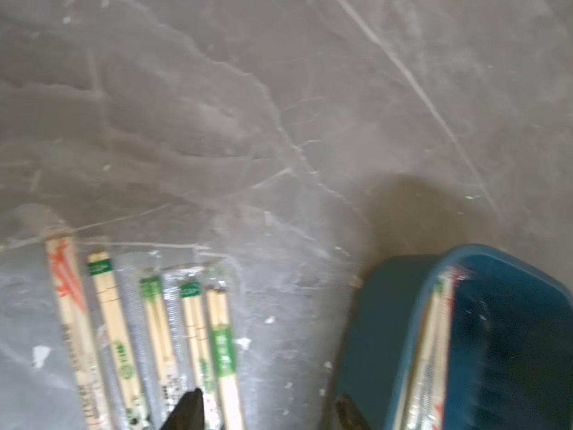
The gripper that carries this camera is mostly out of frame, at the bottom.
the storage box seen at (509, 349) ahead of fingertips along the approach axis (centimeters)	12
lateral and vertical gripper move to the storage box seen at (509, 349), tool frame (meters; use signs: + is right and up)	+0.20, -0.10
